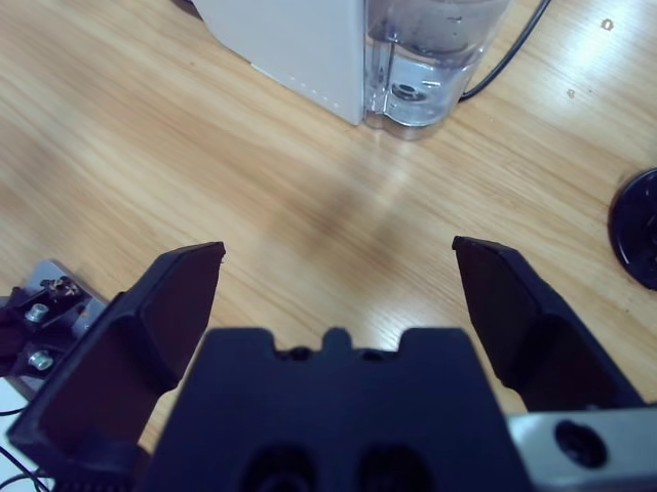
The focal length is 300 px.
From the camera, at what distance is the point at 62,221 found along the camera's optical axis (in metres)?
0.305

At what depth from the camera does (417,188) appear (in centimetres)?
27.7

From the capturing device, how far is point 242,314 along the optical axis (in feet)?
0.918

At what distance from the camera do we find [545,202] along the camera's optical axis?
266 millimetres

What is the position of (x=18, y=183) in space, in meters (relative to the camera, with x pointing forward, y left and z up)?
(0.314, 0.339, 0.081)

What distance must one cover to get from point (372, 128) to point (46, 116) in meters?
0.349

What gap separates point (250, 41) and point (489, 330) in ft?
0.951

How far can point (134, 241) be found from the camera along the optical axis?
0.969 ft

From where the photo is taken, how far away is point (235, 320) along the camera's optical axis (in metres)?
0.280

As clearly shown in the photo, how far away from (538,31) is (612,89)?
0.283ft

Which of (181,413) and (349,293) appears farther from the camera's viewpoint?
(349,293)

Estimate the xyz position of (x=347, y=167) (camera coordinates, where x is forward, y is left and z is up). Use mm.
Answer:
(284, -10, 86)

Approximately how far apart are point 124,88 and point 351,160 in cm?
25.0

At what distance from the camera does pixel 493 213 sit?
0.269 m

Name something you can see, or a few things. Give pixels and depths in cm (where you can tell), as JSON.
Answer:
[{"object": "tabletop", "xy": [256, 183], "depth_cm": 29.0}, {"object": "water tank", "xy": [431, 52]}]

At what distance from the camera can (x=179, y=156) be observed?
0.983ft

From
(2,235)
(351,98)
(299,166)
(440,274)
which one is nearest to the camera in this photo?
(351,98)

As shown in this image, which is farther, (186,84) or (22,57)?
(22,57)
